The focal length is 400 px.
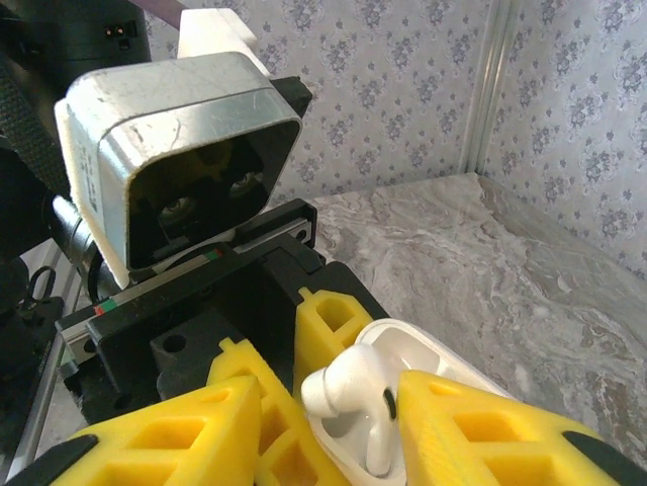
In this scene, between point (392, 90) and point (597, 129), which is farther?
point (392, 90)

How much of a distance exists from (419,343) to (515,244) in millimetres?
544

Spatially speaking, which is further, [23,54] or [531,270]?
[531,270]

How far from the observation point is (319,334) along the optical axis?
0.113 metres

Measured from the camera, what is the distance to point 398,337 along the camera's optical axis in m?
0.106

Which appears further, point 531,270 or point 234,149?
point 531,270

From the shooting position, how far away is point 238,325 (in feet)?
0.430

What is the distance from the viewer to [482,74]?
72.5cm

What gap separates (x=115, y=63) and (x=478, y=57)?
0.729 meters

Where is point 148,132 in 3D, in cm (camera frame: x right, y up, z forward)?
(-3.0, 1.9, 6.6)

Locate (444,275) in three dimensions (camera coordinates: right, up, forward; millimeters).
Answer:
(158, -44, 526)

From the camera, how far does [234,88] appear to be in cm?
7.8

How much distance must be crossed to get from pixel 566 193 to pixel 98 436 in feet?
2.362

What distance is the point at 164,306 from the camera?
0.105 m

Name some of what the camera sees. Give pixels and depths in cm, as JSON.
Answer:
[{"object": "open case", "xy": [420, 344], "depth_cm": 10.4}]

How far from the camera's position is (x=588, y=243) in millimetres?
610

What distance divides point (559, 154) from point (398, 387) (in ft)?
2.214

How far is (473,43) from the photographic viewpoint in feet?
2.279
